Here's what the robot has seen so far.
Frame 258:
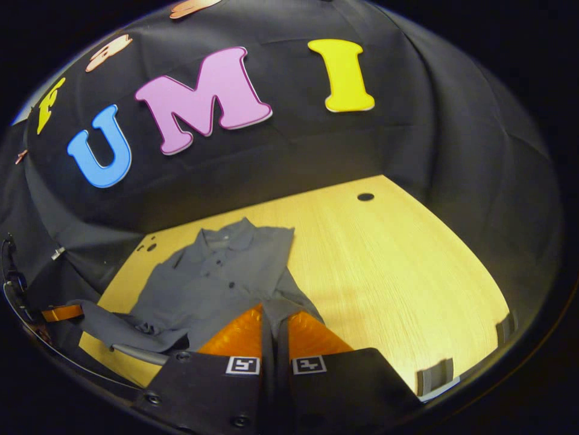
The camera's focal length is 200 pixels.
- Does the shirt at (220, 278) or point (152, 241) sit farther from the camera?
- point (152, 241)
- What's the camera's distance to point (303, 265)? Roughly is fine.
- ~38 centimetres
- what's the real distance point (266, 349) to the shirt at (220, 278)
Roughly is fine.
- ~33 centimetres
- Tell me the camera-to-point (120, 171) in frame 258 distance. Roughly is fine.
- ~47 centimetres
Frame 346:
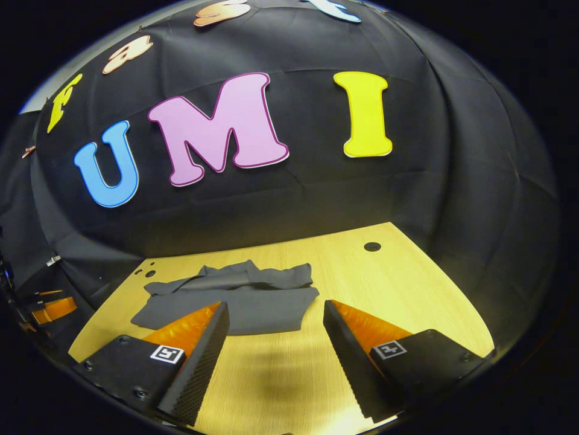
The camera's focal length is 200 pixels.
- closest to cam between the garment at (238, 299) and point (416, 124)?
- the garment at (238, 299)
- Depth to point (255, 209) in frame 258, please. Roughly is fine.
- ~68 centimetres
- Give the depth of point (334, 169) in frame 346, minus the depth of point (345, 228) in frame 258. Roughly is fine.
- 8 centimetres
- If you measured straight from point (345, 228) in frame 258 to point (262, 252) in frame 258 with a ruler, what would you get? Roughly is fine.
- ~21 centimetres
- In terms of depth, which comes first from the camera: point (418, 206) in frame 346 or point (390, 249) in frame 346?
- point (390, 249) in frame 346
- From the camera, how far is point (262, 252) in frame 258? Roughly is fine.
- ~42 centimetres
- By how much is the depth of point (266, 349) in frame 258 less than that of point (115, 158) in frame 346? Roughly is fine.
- 33 centimetres
